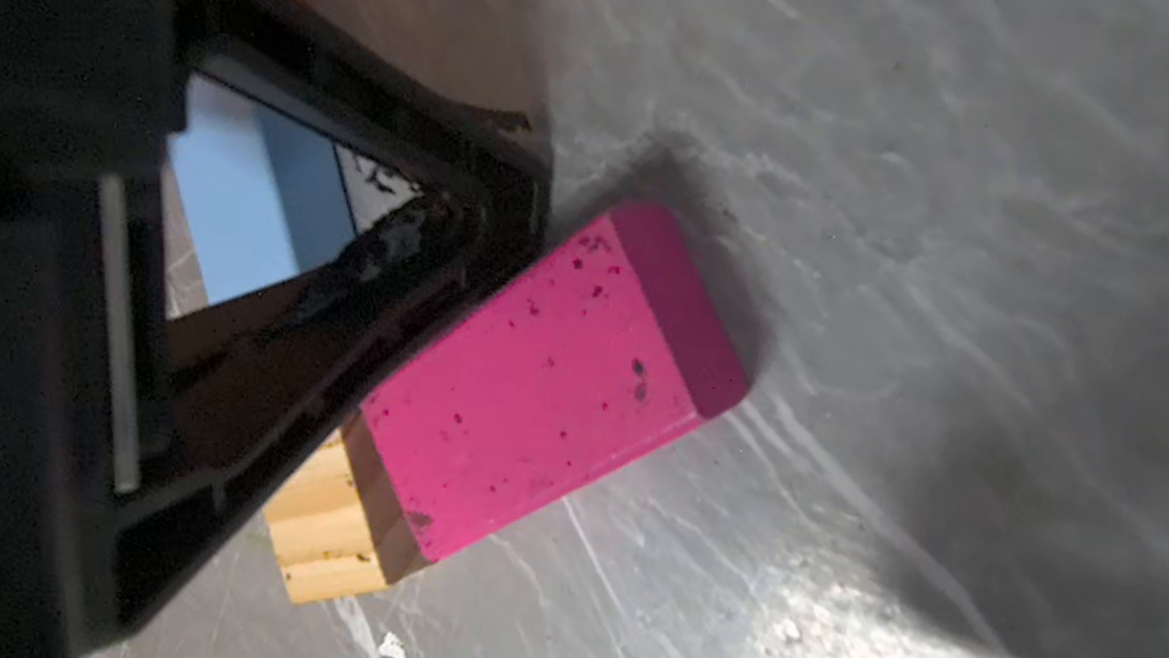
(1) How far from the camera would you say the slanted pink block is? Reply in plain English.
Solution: That's 11.9 cm.
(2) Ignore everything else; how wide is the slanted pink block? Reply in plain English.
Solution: About 2.8 cm.
